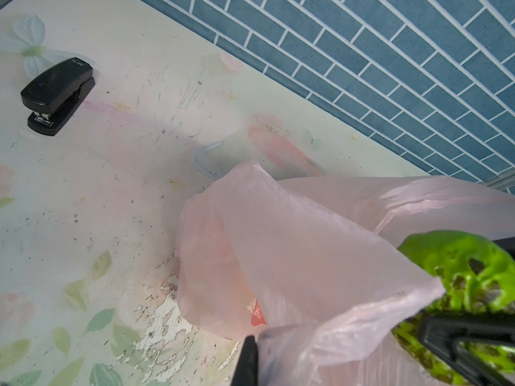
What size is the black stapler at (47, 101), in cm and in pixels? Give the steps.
Actual size: about 10.4 cm
Edge pixels: (28, 124), (83, 61)
Size in the image = sqrt((83 - 28)^2 + (124 - 61)^2) = 84 px
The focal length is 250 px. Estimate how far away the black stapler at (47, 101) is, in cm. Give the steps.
Distance from the camera = focal length * actual size / size in the image = 250 * 10.4 / 84 = 31.0 cm
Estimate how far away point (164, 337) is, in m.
0.279
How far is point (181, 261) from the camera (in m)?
0.295
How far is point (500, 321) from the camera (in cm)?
10.3
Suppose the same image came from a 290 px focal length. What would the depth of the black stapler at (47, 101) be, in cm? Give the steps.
Distance from the camera = focal length * actual size / size in the image = 290 * 10.4 / 84 = 35.9 cm
